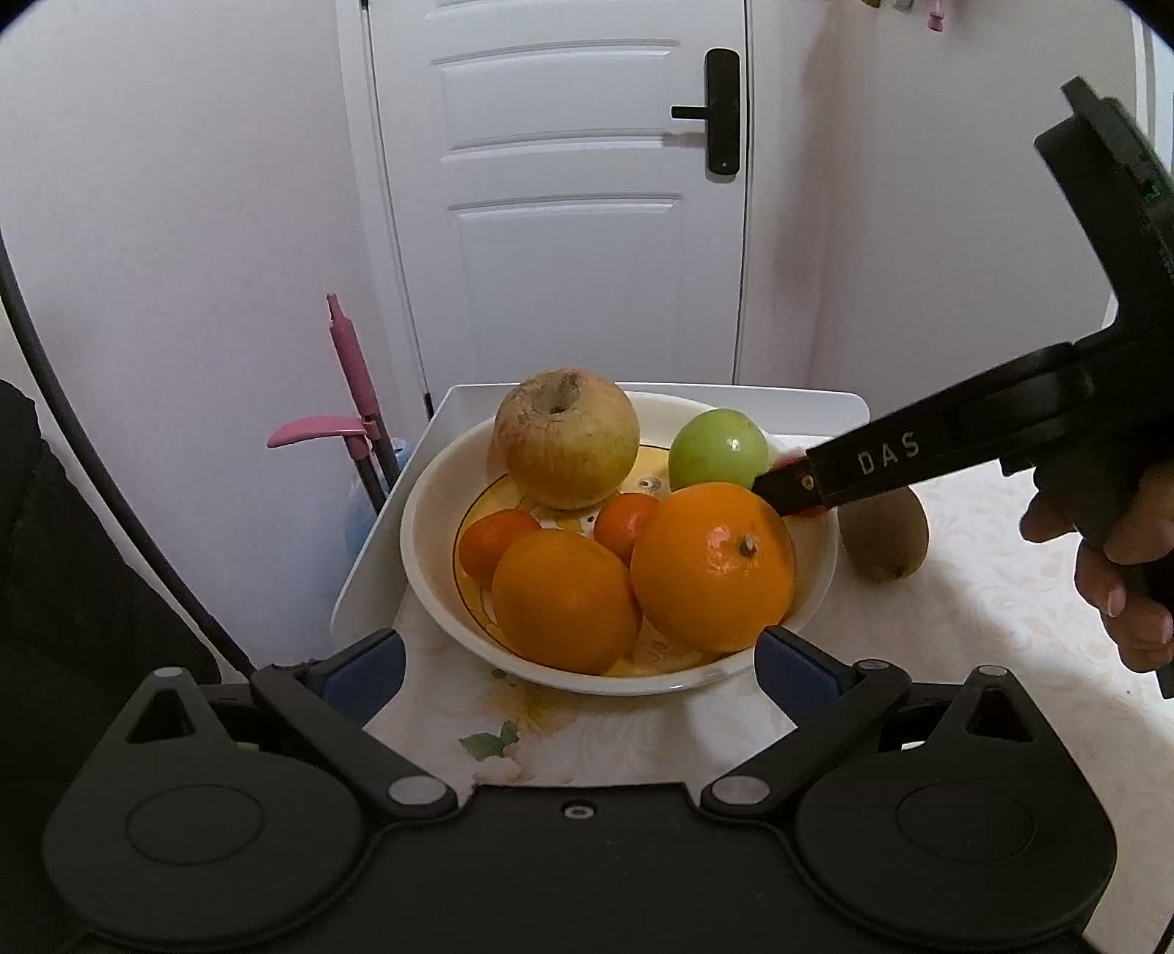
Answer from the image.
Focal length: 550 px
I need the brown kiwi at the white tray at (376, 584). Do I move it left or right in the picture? left
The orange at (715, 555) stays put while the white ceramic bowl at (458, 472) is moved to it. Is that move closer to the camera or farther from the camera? closer
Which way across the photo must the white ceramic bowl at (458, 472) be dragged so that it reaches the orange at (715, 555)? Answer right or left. right
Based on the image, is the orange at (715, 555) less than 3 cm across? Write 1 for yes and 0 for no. 0
